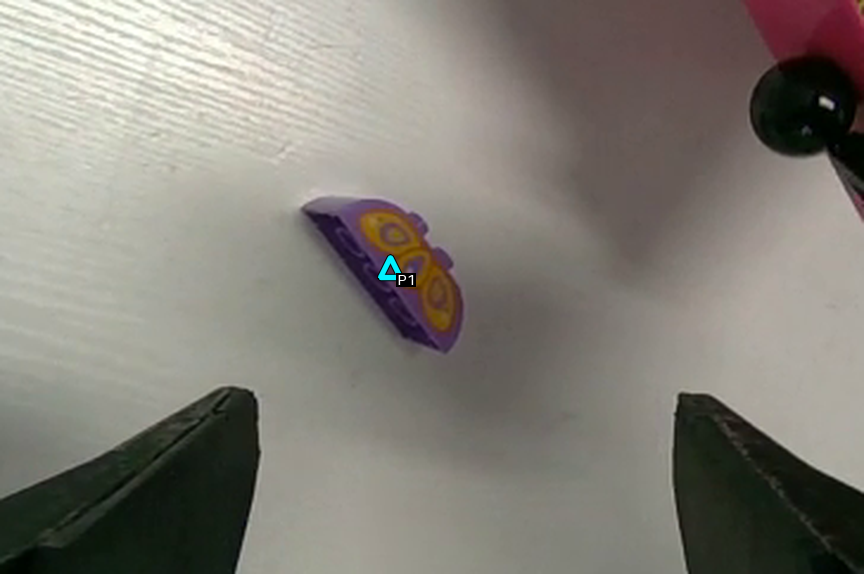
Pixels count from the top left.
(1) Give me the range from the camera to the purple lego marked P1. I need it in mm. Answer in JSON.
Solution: {"estimate_mm": 305}
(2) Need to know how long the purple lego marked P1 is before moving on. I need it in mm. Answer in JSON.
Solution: {"estimate_mm": 61}
